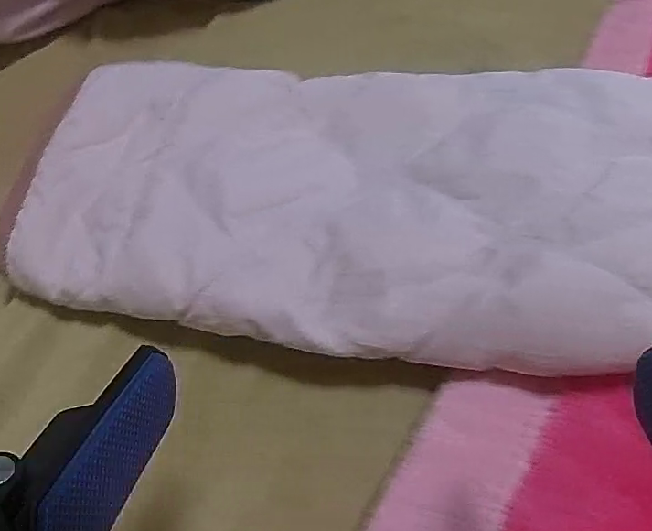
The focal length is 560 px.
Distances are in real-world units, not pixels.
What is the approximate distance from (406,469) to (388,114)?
166 mm

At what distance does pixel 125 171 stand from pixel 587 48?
0.293 metres

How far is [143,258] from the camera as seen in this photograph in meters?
0.228

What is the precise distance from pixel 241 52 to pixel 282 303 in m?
0.211

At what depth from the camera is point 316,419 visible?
214 millimetres

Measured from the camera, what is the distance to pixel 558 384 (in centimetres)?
20.2

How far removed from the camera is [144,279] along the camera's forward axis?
22.5cm

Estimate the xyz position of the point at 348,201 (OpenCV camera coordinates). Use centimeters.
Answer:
(1.0, -2.7, 23.8)

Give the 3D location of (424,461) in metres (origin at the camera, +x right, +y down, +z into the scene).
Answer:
(0.034, 0.072, 0.194)

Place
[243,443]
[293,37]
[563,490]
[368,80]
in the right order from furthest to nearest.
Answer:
[293,37] > [368,80] > [243,443] > [563,490]

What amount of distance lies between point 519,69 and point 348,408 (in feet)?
0.763

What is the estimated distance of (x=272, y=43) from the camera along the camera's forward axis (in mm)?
355

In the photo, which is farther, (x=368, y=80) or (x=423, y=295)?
(x=368, y=80)

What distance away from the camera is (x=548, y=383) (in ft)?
0.666

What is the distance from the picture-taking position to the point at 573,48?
1.060ft

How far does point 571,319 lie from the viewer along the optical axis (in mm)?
186

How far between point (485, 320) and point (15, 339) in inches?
8.51

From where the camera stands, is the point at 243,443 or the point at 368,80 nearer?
the point at 243,443

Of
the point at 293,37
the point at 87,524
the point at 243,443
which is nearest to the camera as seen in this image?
the point at 87,524

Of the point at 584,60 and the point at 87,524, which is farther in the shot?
the point at 584,60

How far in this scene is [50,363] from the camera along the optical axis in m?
0.237

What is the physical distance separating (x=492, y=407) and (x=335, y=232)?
9.3 centimetres

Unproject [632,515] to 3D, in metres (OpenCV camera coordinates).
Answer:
(0.104, 0.093, 0.165)
